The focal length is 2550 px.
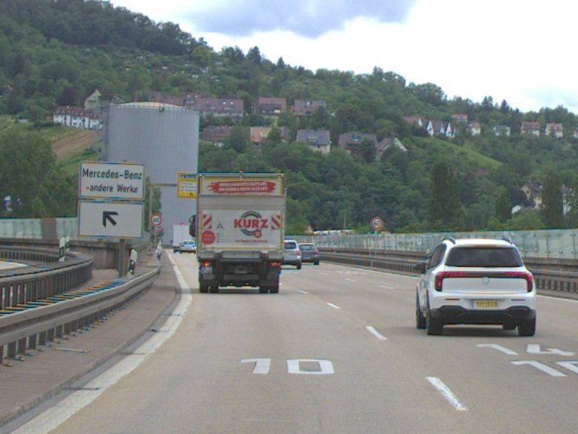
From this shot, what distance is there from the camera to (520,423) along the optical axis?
22.7 meters

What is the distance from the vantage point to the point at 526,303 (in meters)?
42.4

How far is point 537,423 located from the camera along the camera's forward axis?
74.7 ft

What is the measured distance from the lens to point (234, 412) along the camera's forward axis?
2387 centimetres

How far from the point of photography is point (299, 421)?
22.8 meters

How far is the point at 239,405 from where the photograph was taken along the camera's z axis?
25017 mm

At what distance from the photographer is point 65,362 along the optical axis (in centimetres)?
3064

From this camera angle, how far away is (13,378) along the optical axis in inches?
1047
